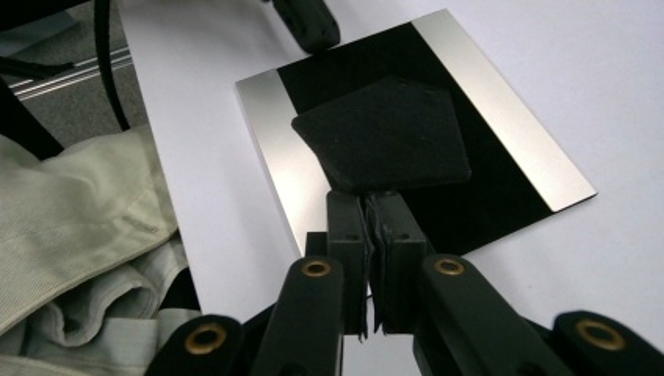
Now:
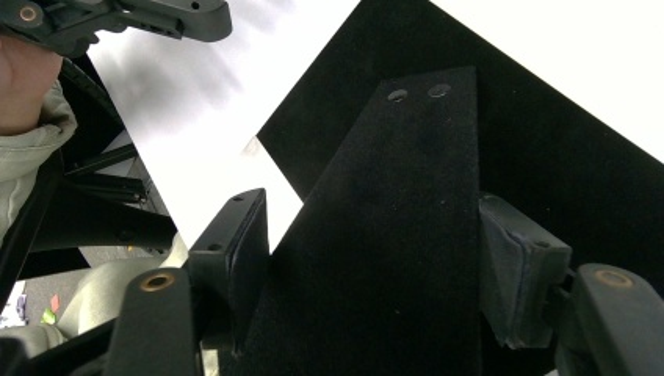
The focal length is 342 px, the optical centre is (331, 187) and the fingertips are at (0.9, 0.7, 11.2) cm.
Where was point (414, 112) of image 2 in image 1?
[415, 95]
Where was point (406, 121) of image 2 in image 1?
[410, 93]
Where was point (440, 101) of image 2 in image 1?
[429, 94]
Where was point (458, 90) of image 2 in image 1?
[440, 96]
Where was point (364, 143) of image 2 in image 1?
[382, 94]
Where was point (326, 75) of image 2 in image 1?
[351, 56]
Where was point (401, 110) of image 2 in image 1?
[406, 91]
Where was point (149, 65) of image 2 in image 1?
out of view
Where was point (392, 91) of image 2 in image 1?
[399, 80]
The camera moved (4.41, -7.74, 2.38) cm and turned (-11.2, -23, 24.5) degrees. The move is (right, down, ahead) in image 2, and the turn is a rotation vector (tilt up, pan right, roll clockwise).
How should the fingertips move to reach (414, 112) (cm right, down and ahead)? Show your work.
Same point in image 1: (415, 95)
Lens distortion: small
Without the rotation = (415, 95) rotated by (11.2, 23, -24.5) degrees = (518, -76)
Parallax in y = -76 - 112 = -188 px
Pixels from centre = -76 - 187 = -263 px
Depth = (focal length * move down - pixels from centre * move ahead) / parallax = (342 * (-7.74) - (-263) * 2.38) / (-188) = (-2647.08 - (-625.94)) / (-188) = -2021.14 / (-188) = 10.8 cm
Right of the camera = (x - centre x) * depth / focal length = (414 - 331) * 10.8 / 342 = 2.6 cm
Down from the camera = (y - centre y) * depth / focal length = (112 - 187) * 10.8 / 342 = -2.4 cm
Offset = (right, down, depth) - fingertips = (2.6, -2.4, 10.8) - (0.9, 0.7, 11.2) = (1.7, -3.1, -0.4) cm
Between the fingers? no
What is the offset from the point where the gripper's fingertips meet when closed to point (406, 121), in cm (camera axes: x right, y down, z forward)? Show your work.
Same point in image 1: (410, 93)
Lens distortion: small
Without the rotation = (410, 93) rotated by (11.2, 23, -24.5) degrees = (510, -74)
Parallax in y = -74 - 121 = -195 px
Pixels from centre = -74 - 187 = -261 px
Depth = (focal length * move down - pixels from centre * move ahead) / parallax = (342 * (-7.74) - (-261) * 2.38) / (-195) = (-2647.08 - (-621.18)) / (-195) = -2025.9 / (-195) = 10.4 cm
Right of the camera = (x - centre x) * depth / focal length = (406 - 331) * 10.4 / 342 = 2.3 cm
Down from the camera = (y - centre y) * depth / focal length = (121 - 187) * 10.4 / 342 = -2.0 cm
Offset = (right, down, depth) - fingertips = (2.3, -2.0, 10.4) - (0.9, 0.7, 11.2) = (1.4, -2.7, -0.8) cm
Between the fingers? no
